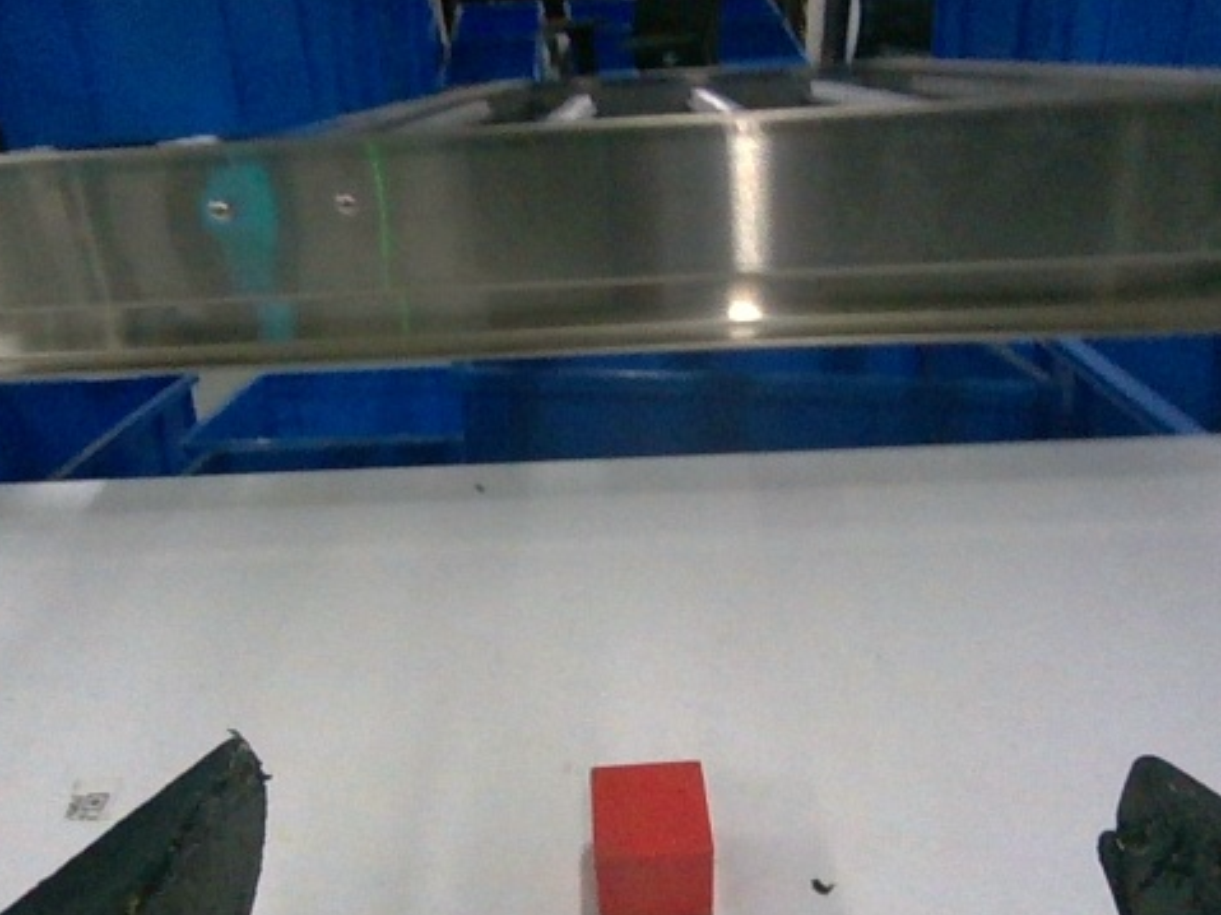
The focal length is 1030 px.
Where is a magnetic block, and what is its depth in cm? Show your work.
Position in the image: (651, 839)
Endpoints: (591, 847), (713, 840)
Apparent size = √((713 − 591)² + (847 − 840)²) = 122 px
Real size ≈ 3.6 cm
Distance from the camera = focal length × real size / apparent size = 1030 × 3.6 / 122 = 30.4 cm
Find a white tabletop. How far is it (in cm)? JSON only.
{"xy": [526, 602], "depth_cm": 45.7}
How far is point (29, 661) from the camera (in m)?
0.445
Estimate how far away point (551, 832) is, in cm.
35.0
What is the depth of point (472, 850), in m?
0.346
